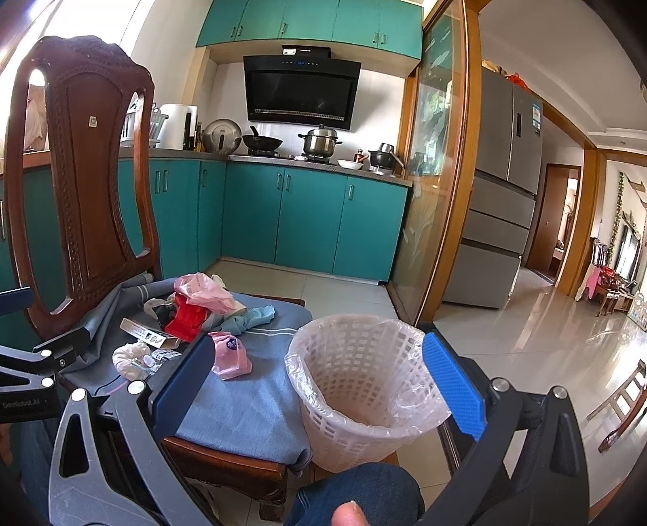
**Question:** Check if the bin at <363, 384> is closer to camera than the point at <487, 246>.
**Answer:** yes

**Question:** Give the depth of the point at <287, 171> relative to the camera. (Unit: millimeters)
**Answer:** About 1577mm.

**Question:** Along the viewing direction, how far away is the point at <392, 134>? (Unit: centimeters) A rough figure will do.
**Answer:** About 193cm from the camera.

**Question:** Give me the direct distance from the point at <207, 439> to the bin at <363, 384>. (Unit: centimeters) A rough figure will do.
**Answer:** I'd say 34cm.

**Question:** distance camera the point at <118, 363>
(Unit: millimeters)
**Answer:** Roughly 256mm.

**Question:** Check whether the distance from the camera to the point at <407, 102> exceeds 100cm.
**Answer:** yes

